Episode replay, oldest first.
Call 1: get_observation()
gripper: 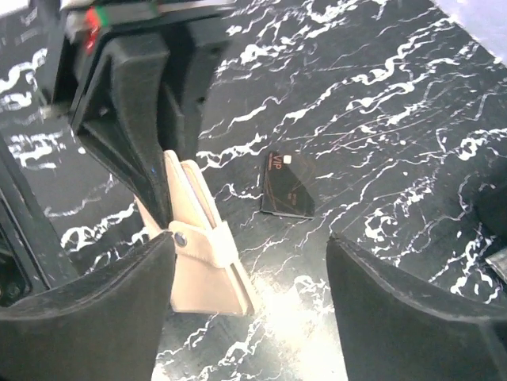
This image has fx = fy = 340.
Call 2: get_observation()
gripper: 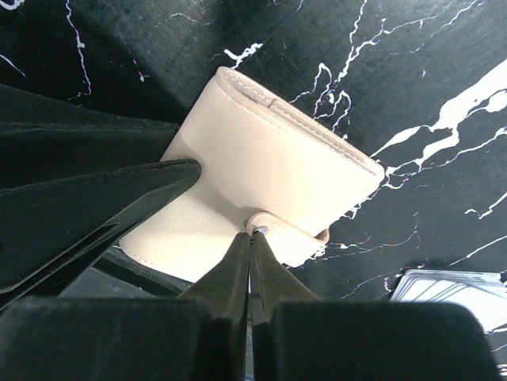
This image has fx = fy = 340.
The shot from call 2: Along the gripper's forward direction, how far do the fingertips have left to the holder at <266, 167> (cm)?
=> 1.2 cm
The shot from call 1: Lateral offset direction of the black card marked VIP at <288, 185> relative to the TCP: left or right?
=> Right
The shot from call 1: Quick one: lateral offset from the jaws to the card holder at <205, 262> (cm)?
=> Left: 2.8 cm
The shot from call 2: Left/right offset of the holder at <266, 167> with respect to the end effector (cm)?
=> Right: 0.7 cm
